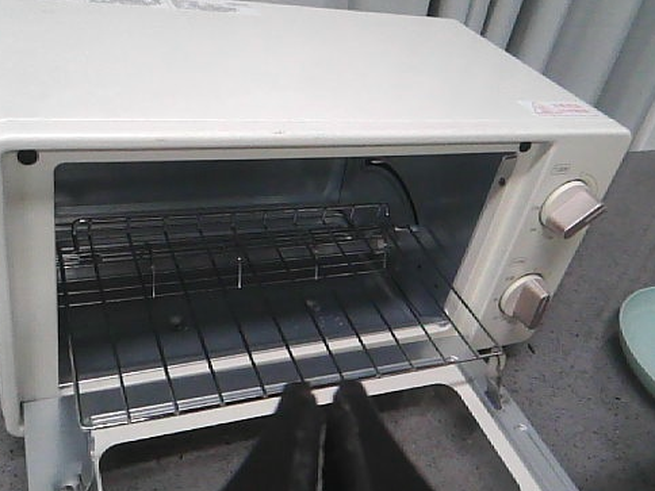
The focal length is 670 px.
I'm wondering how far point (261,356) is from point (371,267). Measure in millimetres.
approx. 164mm

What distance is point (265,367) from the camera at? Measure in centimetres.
approx. 40.6cm

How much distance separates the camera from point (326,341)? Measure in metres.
approx. 0.436m

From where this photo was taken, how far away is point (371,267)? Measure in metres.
approx. 0.549m

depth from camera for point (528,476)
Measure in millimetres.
approx. 389mm

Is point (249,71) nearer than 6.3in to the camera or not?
no

